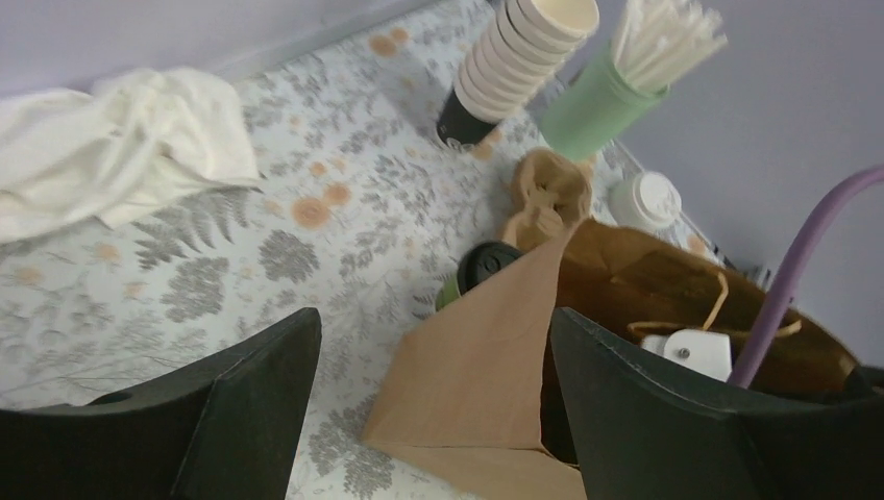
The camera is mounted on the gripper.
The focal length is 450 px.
(1) With y measured upward from the image's bottom edge, is the y of the black lid less than the y of the white cup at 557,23?
Solution: Yes
(2) Is the claim 'the white cloth at 118,150 is not on the left side of the photo' correct?
Solution: No
(3) Is 'go left' good advice for getting the gripper to the white cup, judging by the camera view?
Solution: No
